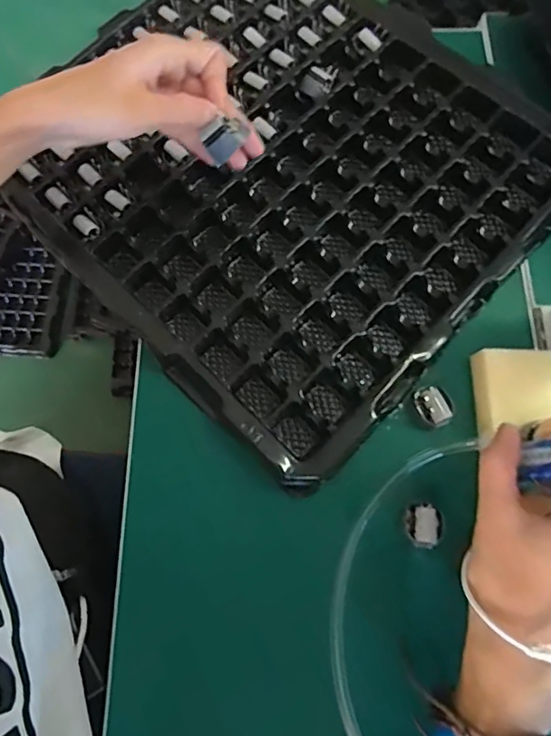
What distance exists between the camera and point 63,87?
0.952 ft

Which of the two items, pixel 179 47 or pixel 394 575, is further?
pixel 394 575

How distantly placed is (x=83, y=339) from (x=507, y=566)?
987 mm

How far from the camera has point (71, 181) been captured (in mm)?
419

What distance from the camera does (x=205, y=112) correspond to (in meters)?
0.300

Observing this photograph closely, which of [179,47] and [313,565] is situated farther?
[313,565]

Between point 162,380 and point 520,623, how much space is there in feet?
0.853

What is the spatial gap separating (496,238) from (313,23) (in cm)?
24.7

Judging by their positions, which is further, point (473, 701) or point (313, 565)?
point (313, 565)

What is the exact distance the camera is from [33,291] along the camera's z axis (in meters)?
1.166

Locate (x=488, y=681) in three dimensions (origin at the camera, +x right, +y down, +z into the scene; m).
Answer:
(0.104, 0.154, 0.310)

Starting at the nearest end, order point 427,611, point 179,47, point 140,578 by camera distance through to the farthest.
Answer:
point 179,47
point 427,611
point 140,578

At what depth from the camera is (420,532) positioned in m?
0.375

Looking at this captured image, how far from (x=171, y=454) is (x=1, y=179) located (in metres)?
0.235

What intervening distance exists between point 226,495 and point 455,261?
248mm

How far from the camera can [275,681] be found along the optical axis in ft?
1.315

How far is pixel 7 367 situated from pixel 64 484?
77.5 centimetres

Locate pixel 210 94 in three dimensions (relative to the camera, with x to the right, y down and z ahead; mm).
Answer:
(-39, -165, 308)

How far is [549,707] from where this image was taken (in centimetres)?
31.1

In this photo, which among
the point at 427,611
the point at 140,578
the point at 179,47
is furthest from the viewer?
the point at 140,578

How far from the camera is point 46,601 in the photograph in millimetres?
324

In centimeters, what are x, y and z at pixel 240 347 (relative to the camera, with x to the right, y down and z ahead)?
(-2.6, -1.6, 38.9)

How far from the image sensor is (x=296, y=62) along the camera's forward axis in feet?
1.478
